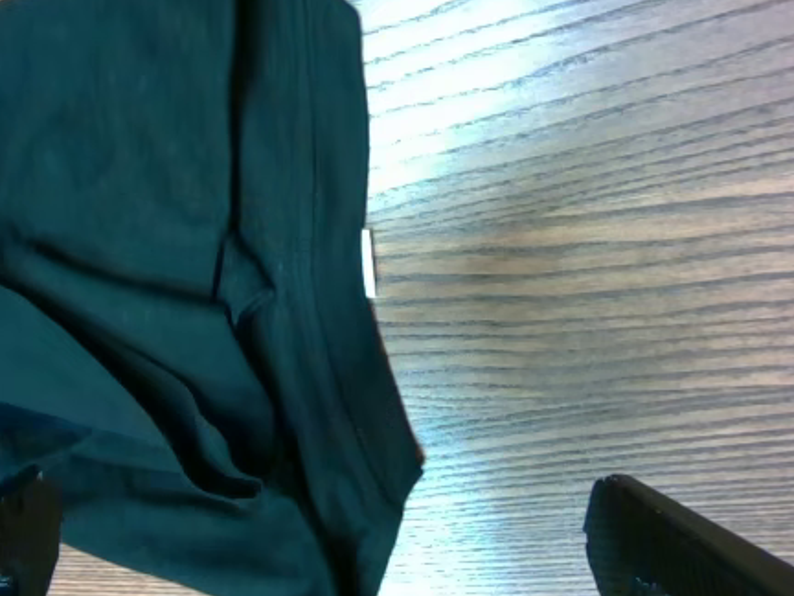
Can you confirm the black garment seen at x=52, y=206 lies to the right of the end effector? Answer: No.
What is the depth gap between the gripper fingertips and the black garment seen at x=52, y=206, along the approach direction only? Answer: 164mm.
